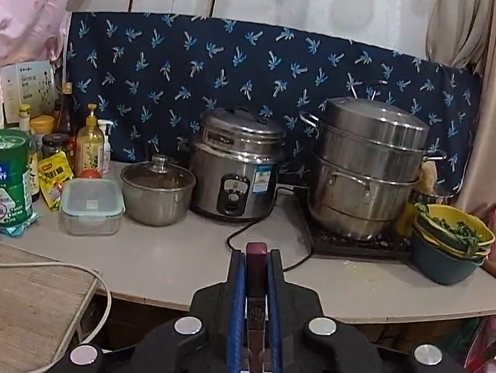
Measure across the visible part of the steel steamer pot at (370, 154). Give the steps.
Actual size ≈ 34.1 cm
Edge pixels: (311, 214), (395, 107)
Apparent size = √((395 - 311)² + (214 - 107)²) = 136 px
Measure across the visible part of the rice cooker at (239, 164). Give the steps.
Actual size ≈ 22.6 cm
Edge pixels: (191, 158), (278, 170)
Apparent size = √((278 - 191)² + (170 - 158)²) = 88 px
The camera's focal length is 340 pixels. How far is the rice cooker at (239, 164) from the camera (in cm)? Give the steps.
Depth = focal length × actual size / apparent size = 340 × 22.6 / 88 = 87.3 cm
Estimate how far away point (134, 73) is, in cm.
102.4
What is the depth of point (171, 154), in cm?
113.2
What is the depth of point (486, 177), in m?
1.024
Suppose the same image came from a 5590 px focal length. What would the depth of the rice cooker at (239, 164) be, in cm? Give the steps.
Depth = focal length × actual size / apparent size = 5590 × 22.6 / 88 = 1435.6 cm
